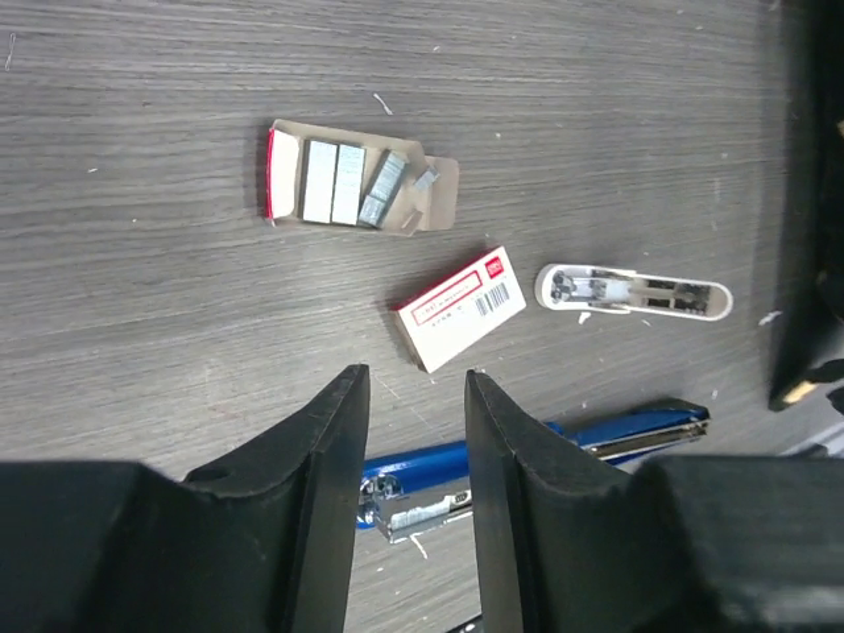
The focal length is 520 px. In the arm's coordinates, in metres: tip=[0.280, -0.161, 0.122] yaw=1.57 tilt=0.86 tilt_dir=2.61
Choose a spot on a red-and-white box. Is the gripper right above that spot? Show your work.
Red-and-white box: pixel (455, 313)
Going straight down, the gripper lands at: (299, 319)
Gap right in the image ~ 0.076 m
Gap up in the image ~ 0.001 m
Image right, in the arm's axes = (cos(yaw), sin(yaw)) = (cos(1.57), sin(1.57)) = (0.001, 1.000)
Image up, in the arm's axes = (-sin(yaw), cos(yaw)) = (-1.000, 0.001)
Move = gap right * image right + gap up * image up = 0.076 * (0.001, 1.000) + 0.001 * (-1.000, 0.001) = (-0.001, 0.076) m
Goal = tip + move = (0.280, -0.161) + (-0.001, 0.076) = (0.279, -0.085) m
Length of the move = sqrt((-0.001)**2 + 0.076**2) = 0.076 m
Lined up (within 0.02 m)? 0.076 >= 0.02, so no
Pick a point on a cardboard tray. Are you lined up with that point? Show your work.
Cardboard tray: pixel (417, 210)
Going straight down, the gripper lands at: (299, 319)
Gap right in the image ~ 0.054 m
Gap up in the image ~ 0.051 m
Image right, in the arm's axes = (cos(yaw), sin(yaw)) = (cos(1.57), sin(1.57)) = (0.001, 1.000)
Image up, in the arm's axes = (-sin(yaw), cos(yaw)) = (-1.000, 0.001)
Move = gap right * image right + gap up * image up = 0.054 * (0.001, 1.000) + 0.051 * (-1.000, 0.001) = (-0.051, 0.054) m
Goal = tip + move = (0.280, -0.161) + (-0.051, 0.054) = (0.229, -0.107) m
Length of the move = sqrt((-0.051)**2 + 0.054**2) = 0.074 m
Lined up (within 0.02 m)? 0.074 >= 0.02, so no
